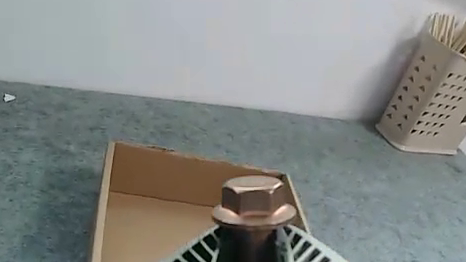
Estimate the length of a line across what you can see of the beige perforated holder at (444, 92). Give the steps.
Physical size ≈ 15.5 cm
Edges: (418, 151), (465, 57)
Size in pixels = √((465 − 418)² + (151 − 57)²) = 105 px
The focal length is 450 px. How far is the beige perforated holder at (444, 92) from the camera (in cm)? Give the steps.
Distance from the camera = focal length × physical size ÷ size in pixels = 450 × 15.5 ÷ 105 = 66.4 cm
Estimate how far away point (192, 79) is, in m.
0.529
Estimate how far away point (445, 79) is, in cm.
63.2
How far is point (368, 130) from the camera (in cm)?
69.4
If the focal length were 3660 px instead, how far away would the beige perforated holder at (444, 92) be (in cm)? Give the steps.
Distance from the camera = focal length × physical size ÷ size in pixels = 3660 × 15.5 ÷ 105 = 540.3 cm
